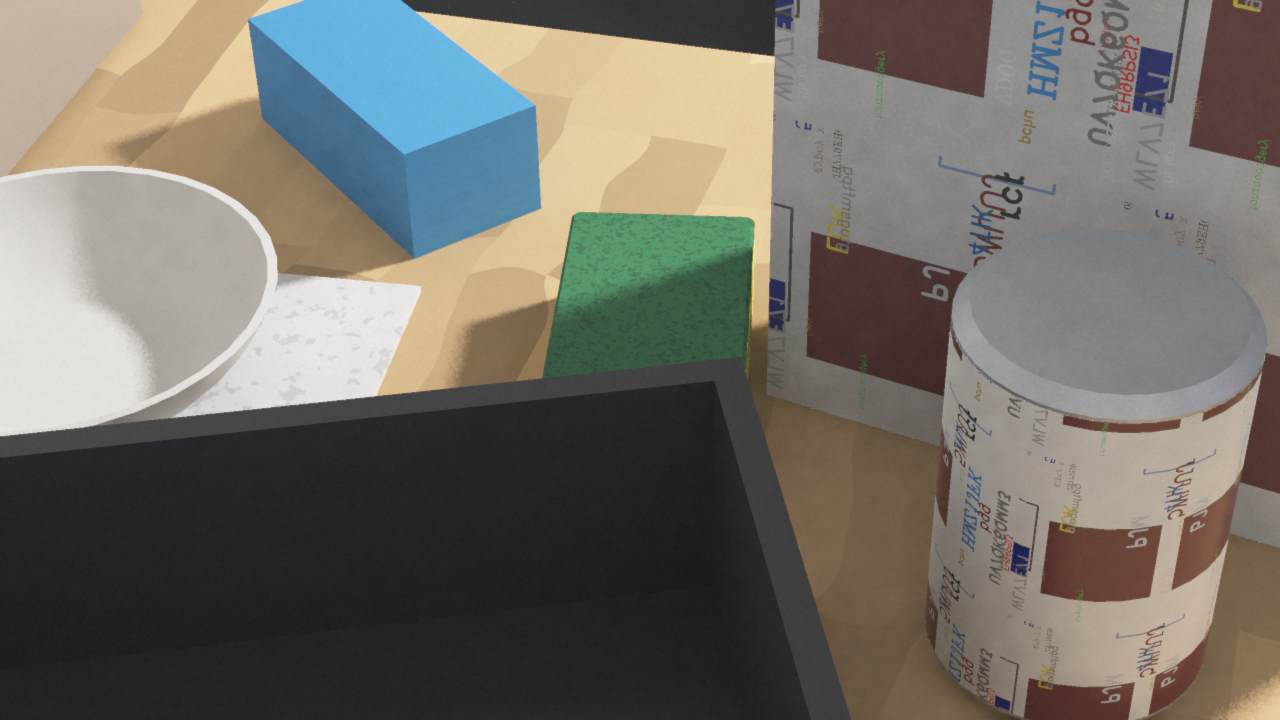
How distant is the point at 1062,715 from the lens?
55.2 cm

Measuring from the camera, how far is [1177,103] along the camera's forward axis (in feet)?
1.793

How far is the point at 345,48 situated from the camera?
758mm

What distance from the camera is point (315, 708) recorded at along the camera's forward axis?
567 millimetres

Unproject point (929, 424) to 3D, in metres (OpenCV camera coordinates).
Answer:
(0.085, 0.019, 0.645)

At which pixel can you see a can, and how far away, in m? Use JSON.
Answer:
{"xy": [1088, 472], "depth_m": 0.503}

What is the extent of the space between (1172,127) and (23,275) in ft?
1.205

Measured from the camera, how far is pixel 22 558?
55.7cm

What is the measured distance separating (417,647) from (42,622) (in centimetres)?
9.8

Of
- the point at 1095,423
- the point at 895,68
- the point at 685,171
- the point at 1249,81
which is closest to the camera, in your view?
the point at 1095,423

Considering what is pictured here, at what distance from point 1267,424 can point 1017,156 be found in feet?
0.328

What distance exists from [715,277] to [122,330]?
0.619 ft

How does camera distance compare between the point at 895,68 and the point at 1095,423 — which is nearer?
the point at 1095,423

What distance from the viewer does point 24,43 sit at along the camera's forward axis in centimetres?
77.0

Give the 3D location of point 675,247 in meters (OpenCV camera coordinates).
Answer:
(0.011, -0.035, 0.678)

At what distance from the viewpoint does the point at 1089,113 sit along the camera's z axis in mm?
560

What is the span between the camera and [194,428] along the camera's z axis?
544mm

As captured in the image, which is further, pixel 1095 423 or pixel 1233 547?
pixel 1233 547
